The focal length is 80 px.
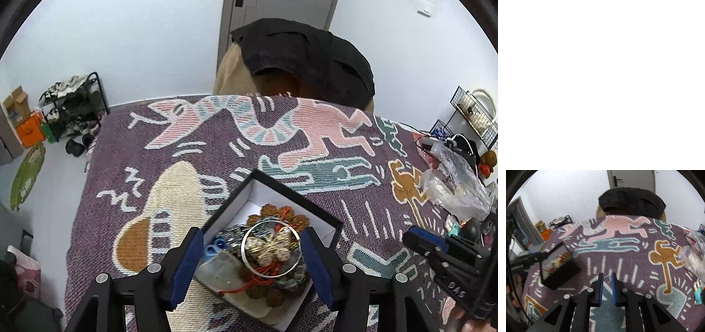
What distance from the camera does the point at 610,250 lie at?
9.39 inches

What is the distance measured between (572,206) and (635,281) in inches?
71.21

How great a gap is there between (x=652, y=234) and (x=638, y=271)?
0.18m

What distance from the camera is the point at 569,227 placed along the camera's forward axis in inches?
14.48

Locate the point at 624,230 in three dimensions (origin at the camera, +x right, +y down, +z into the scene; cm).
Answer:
(7.2, -10.5, 29.5)

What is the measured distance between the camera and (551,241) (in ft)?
1.14

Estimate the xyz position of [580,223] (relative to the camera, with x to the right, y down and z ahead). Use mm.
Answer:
(-138, -166, 355)

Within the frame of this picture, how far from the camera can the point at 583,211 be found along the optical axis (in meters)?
1.43

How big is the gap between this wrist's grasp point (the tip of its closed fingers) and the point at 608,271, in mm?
67

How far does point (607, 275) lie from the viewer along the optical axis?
191 mm

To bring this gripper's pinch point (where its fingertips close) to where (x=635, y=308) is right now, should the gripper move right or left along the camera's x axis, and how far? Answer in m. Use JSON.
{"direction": "right", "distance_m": 0.022}

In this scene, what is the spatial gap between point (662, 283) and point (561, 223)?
1948 millimetres

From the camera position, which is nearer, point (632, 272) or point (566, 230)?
point (632, 272)

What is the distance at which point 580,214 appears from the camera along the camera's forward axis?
1496 millimetres

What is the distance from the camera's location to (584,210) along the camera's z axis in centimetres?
140.9

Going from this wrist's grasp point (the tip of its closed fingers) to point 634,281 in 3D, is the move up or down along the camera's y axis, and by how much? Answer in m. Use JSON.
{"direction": "down", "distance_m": 0.025}

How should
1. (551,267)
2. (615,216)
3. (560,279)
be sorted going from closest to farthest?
(560,279)
(551,267)
(615,216)

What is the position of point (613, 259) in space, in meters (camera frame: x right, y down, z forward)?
(0.019, 0.011, 0.216)

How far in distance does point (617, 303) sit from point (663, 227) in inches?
14.25

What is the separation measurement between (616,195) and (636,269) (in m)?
0.49

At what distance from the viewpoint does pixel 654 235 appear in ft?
0.82

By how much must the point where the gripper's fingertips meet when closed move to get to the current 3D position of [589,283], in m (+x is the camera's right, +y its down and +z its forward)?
(-0.046, 0.033, 0.055)

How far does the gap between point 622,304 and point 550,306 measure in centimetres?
22.8

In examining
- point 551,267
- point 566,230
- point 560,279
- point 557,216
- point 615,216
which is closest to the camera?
point 560,279

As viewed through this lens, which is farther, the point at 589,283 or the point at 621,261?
the point at 621,261

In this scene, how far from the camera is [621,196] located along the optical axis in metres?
0.39
